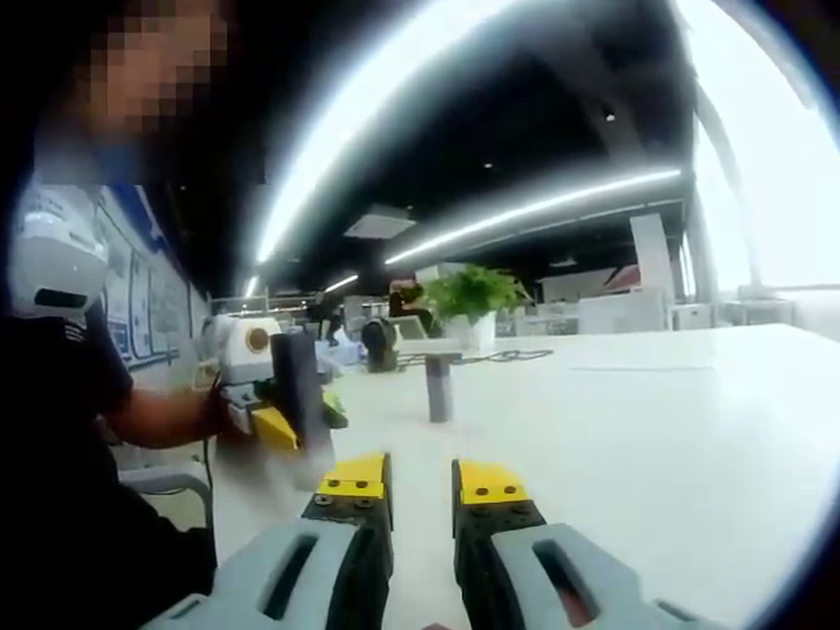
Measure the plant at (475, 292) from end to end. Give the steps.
Physical size ≈ 32.2 cm
Endpoints: (434, 309), (512, 277)
Size in pixels = √((512 − 434)² + (309 − 277)²) = 84 px
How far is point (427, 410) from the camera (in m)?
0.374
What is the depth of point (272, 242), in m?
3.882
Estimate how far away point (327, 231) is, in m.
4.084
